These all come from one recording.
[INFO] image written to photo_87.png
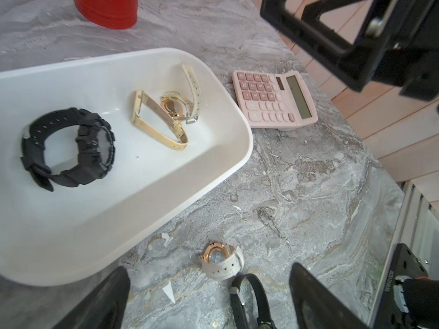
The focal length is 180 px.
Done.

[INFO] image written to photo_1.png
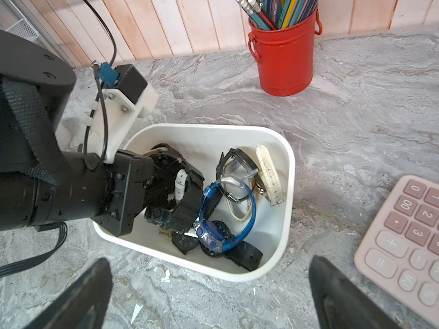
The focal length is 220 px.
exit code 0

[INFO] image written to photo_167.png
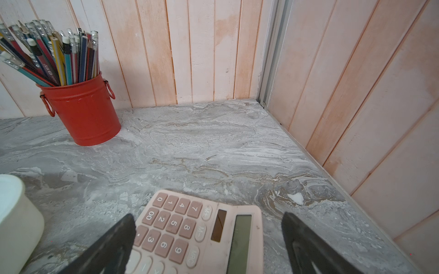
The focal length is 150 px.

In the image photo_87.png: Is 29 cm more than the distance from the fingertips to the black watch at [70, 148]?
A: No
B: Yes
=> B
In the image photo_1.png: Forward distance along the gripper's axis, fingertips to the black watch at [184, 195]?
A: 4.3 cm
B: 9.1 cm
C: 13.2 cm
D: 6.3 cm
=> C
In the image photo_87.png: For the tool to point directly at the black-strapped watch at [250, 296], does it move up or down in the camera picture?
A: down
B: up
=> A
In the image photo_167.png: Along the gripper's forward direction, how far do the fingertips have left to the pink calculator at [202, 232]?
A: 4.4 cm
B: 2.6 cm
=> A
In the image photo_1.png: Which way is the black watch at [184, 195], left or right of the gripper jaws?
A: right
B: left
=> B
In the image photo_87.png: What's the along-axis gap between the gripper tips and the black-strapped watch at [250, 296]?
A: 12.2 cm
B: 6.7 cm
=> B
